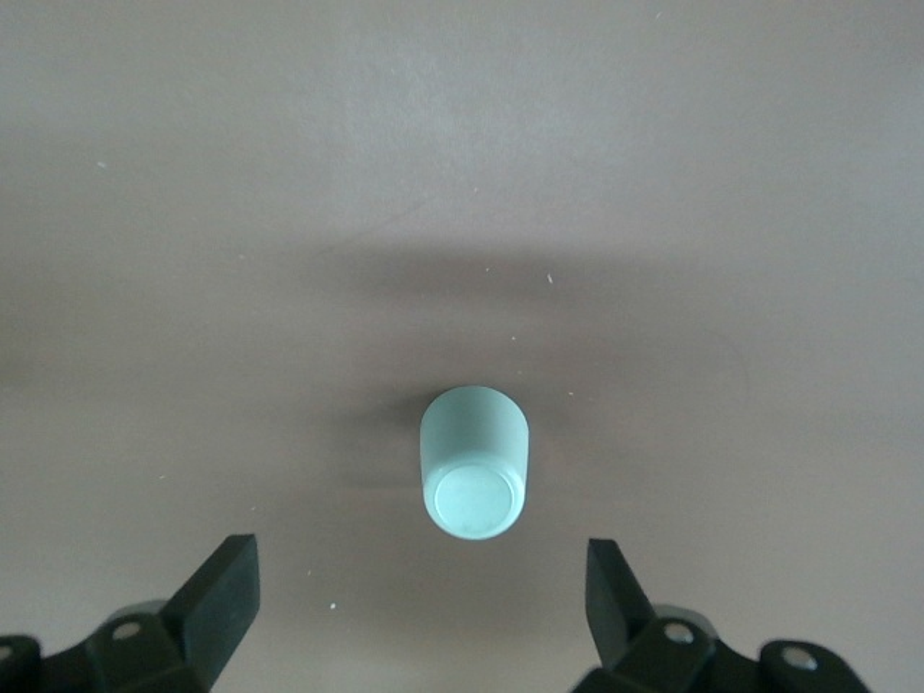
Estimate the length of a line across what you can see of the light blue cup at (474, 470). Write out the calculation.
True span ≈ 9.9 cm
Opposite edges: (474, 386), (474, 539)
Apparent span = 539 - 386 = 153 px
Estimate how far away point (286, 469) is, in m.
0.394
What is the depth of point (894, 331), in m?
0.361
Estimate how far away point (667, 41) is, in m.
0.316
